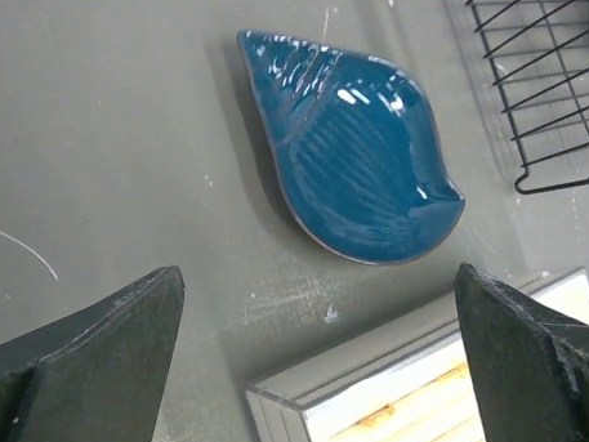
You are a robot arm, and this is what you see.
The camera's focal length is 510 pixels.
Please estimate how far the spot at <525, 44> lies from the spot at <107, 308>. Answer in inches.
approx. 20.7 in

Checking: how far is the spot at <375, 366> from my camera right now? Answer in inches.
approx. 11.2 in

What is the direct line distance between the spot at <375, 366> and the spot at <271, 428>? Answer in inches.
approx. 3.0 in

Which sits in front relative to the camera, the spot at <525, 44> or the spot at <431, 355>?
the spot at <431, 355>

